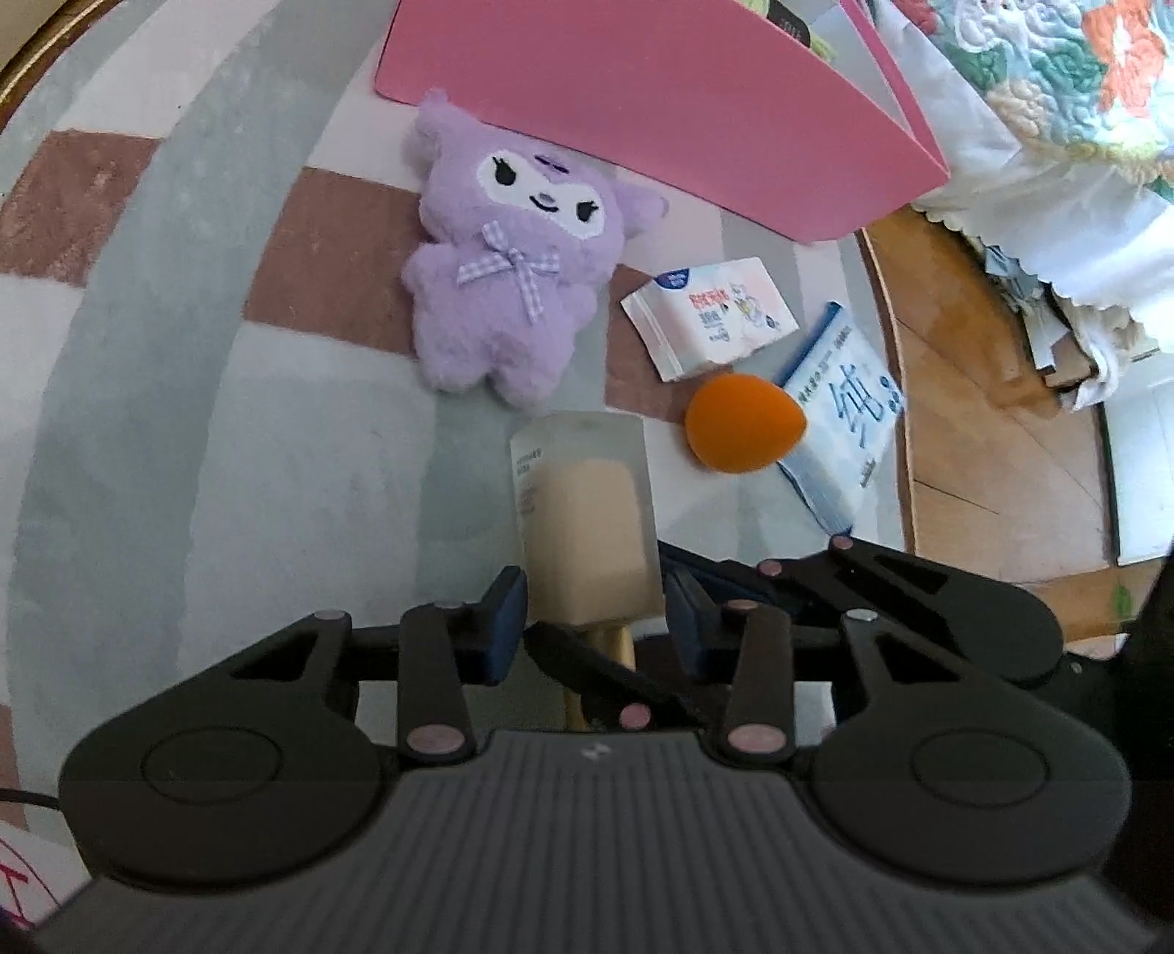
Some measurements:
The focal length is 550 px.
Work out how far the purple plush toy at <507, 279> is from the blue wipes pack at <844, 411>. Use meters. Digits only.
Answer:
0.189
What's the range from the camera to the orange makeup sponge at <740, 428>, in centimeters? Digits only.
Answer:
19.5
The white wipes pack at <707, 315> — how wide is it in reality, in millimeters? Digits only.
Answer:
44
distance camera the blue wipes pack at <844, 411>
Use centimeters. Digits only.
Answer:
26.1
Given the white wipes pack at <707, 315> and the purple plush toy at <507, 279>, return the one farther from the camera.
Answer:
white wipes pack
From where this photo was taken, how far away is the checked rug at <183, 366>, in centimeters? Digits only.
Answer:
12.9
